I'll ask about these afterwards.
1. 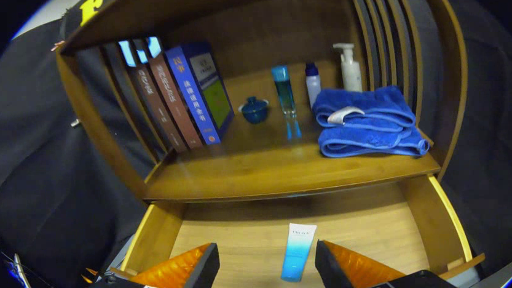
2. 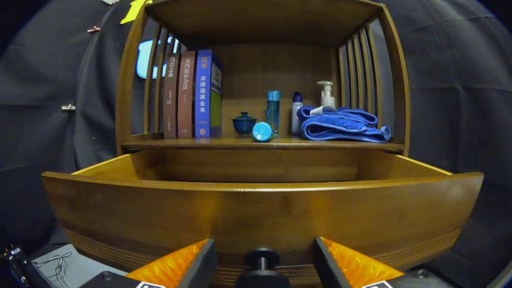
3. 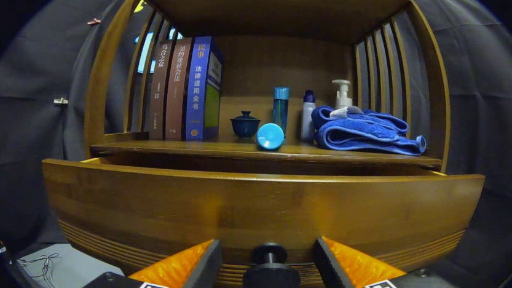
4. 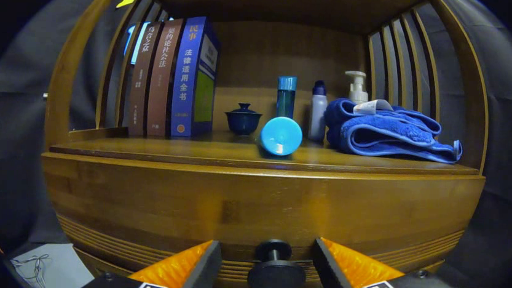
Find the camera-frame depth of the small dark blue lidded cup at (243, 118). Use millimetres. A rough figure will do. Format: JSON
{"estimate_mm": 372}
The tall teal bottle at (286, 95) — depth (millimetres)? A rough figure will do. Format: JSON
{"estimate_mm": 376}
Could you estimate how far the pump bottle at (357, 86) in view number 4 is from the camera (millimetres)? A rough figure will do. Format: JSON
{"estimate_mm": 380}
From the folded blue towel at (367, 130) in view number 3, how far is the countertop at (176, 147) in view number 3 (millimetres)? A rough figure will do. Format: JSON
{"estimate_mm": 259}
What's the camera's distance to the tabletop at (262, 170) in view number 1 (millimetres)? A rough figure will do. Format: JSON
{"estimate_mm": 321}
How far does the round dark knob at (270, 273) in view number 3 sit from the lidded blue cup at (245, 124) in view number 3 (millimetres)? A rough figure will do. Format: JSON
{"estimate_mm": 382}
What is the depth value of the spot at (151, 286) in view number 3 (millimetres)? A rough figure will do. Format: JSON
{"estimate_mm": 58}
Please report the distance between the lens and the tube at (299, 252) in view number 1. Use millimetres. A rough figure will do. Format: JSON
{"estimate_mm": 272}
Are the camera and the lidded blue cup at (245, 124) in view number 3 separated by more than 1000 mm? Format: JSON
{"estimate": false}
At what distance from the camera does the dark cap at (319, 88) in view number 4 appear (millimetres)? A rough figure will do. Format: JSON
{"estimate_mm": 380}
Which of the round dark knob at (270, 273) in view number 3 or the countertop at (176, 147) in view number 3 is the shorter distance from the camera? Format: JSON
{"estimate": "round dark knob"}
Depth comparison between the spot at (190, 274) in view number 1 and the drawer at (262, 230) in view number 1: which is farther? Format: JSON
{"estimate": "drawer at (262, 230) in view number 1"}
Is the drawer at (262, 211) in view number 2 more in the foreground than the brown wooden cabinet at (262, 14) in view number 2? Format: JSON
{"estimate": true}
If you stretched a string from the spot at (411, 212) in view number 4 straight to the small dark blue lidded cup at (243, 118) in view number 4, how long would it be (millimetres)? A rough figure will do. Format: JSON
{"estimate_mm": 316}
